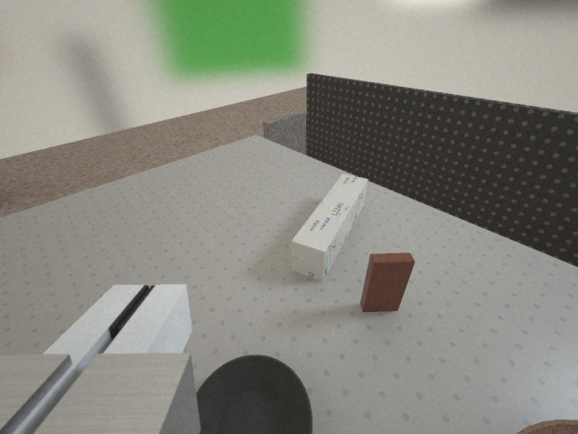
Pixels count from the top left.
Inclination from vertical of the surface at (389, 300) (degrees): 0 deg
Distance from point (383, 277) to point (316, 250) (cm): 7.9 cm
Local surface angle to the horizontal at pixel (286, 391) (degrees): 51 deg
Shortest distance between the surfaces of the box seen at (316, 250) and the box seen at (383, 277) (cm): 5.1 cm
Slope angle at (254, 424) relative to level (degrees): 0 deg
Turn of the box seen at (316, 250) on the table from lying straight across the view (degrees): 62 deg
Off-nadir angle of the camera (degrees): 53 deg
